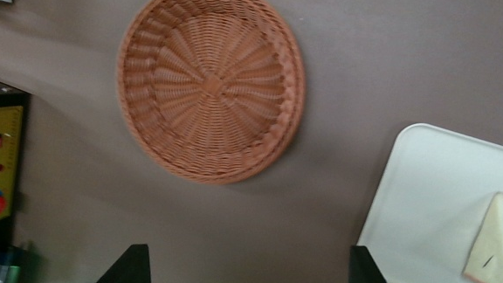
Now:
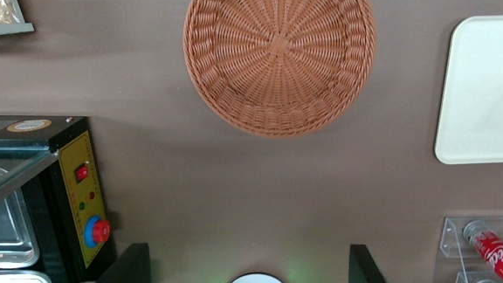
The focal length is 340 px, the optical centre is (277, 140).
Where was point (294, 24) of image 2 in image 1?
[232, 69]
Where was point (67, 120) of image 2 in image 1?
[4, 89]
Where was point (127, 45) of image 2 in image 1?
[84, 41]
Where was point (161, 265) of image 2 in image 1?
[48, 266]
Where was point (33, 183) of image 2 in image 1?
out of view
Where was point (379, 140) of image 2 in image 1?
[296, 221]
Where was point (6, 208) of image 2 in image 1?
out of view
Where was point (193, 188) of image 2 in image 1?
[101, 199]
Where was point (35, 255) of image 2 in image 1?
out of view
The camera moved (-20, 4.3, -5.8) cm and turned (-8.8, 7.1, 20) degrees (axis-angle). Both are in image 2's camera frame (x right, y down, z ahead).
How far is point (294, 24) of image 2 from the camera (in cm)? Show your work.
Match in image 1: (232, 69)
Lens distortion: small
With the camera's turn undone = (232, 69) rotated by (8.8, -7.1, -20) degrees = (153, 39)
Parallax in x = 153 - 294 = -141 px
Pixels from centre = 153 - 277 = -124 px
Depth = (focal length · move right - pixels from centre · move ahead) / parallax = (340 · (-20) - (-124) · (-5.8)) / (-141) = (-6800 - 719.2) / (-141) = -7519.2 / (-141) = 53.3 cm
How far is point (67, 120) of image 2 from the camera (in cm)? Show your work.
Match in image 1: (4, 89)
Lens distortion: small
With the camera's turn undone = (4, 89) rotated by (8.8, -7.1, -20) degrees = (-88, 145)
Parallax in x = -88 - 67 = -155 px
Pixels from centre = -88 - 277 = -365 px
Depth = (focal length · move right - pixels from centre · move ahead) / parallax = (340 · (-20) - (-365) · (-5.8)) / (-155) = (-6800 - 2117) / (-155) = -8917 / (-155) = 57.5 cm
